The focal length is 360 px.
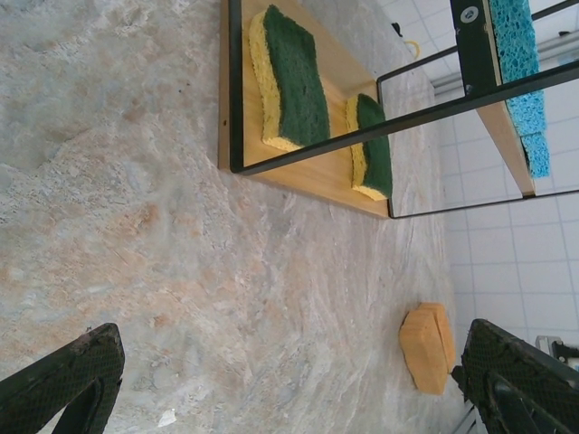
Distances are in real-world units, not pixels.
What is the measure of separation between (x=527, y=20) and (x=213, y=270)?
23.1cm

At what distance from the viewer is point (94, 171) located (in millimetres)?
187

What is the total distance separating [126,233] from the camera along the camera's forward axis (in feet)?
0.645

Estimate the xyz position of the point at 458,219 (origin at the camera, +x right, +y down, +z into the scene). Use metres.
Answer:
(0.398, 0.001, 0.827)

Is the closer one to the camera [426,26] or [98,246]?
[98,246]

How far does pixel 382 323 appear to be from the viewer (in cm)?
44.2

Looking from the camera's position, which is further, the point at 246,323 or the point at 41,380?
the point at 246,323

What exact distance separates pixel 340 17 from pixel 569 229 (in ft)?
2.012

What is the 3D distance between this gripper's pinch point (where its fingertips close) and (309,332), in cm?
23.6

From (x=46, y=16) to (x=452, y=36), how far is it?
77.4cm

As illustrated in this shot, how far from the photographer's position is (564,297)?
0.686 metres

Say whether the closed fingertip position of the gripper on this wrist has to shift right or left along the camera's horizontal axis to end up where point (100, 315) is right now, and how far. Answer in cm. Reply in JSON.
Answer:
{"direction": "left", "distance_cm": 9.8}

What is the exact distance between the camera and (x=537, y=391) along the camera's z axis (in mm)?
68

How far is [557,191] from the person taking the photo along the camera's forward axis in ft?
2.359

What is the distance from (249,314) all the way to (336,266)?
135mm

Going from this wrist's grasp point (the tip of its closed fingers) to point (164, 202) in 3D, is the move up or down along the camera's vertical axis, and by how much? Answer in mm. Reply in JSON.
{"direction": "up", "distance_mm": 43}

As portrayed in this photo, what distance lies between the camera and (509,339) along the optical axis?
7.8 centimetres

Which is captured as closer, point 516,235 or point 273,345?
point 273,345

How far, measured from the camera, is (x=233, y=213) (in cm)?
26.5

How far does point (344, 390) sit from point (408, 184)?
35.9 centimetres

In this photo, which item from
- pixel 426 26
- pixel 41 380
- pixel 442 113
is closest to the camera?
pixel 41 380

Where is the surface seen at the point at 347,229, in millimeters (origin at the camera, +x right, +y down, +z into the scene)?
(67, 12, 402)

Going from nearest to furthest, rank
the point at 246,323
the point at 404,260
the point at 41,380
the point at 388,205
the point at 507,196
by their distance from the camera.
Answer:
the point at 41,380, the point at 246,323, the point at 388,205, the point at 404,260, the point at 507,196

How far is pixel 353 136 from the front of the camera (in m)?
0.190

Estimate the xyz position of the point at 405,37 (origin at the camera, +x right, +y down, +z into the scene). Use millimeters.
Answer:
(246, -380, 738)

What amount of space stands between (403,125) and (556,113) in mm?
780

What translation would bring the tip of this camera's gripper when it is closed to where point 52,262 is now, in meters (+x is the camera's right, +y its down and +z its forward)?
(-0.113, -0.012, 0.071)
